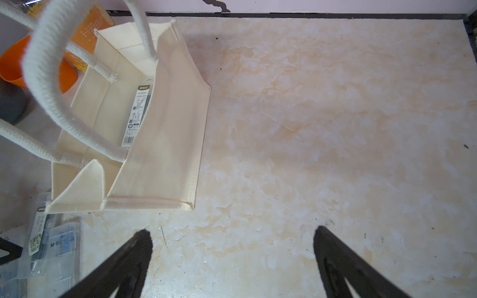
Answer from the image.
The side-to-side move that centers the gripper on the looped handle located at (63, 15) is 9 centimeters to the left.
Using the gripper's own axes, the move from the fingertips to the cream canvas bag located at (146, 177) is 11 centimeters to the left, 4 centimeters down and 10 centimeters forward.
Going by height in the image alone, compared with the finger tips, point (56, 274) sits lower.
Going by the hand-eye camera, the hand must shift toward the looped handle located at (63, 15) up.
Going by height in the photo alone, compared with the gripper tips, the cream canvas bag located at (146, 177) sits higher.
